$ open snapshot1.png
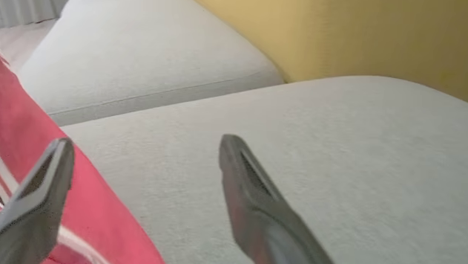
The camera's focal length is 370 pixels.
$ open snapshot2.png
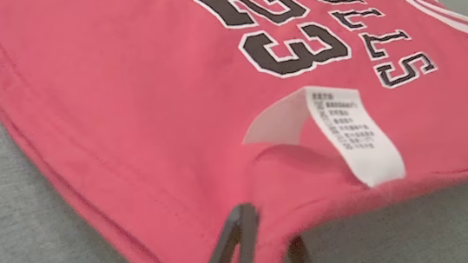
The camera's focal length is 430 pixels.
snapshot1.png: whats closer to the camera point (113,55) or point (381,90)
point (381,90)

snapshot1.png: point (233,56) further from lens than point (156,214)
yes

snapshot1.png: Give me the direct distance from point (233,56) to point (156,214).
approx. 0.474 m

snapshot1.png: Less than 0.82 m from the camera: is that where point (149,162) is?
yes

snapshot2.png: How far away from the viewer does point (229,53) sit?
approx. 0.257 m

